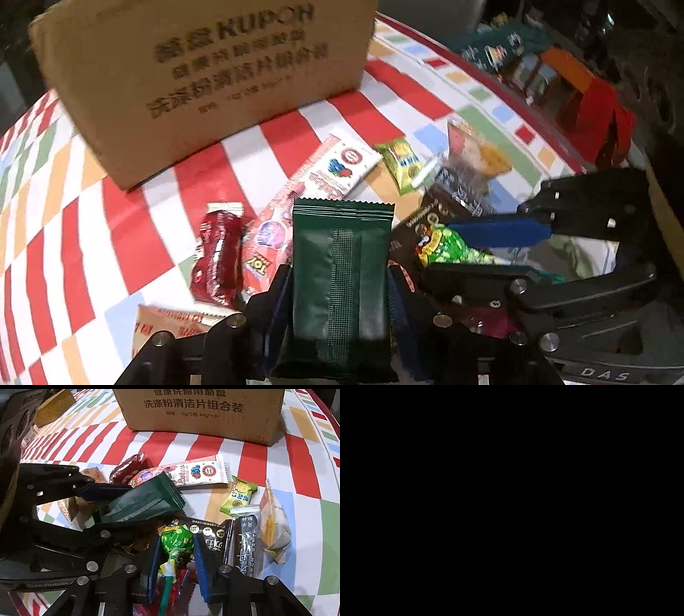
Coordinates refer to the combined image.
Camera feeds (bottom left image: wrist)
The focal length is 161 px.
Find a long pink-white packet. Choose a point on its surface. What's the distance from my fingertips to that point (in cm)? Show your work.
Where the fingertips would meet: pixel (178, 539), depth ≈ 12.9 cm
Long pink-white packet: pixel (195, 471), depth ≈ 16.9 cm
Forward = object depth - fingertip depth = 16.9 - 12.9 = 4.0 cm
Right of the fingertips ≈ 1.9 cm
Down from the fingertips ≈ -6.1 cm
Distance = √(forward² + right² + down²) = √(4.0² + 1.9² + (-6.1)²) = 7.5 cm
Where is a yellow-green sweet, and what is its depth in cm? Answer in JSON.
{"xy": [240, 495], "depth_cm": 14.8}
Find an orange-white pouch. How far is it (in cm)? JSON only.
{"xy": [274, 521], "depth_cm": 9.4}
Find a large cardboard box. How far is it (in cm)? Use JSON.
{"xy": [200, 393], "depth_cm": 16.0}
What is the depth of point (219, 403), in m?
0.16
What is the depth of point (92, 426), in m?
0.32
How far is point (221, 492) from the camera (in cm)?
16.9
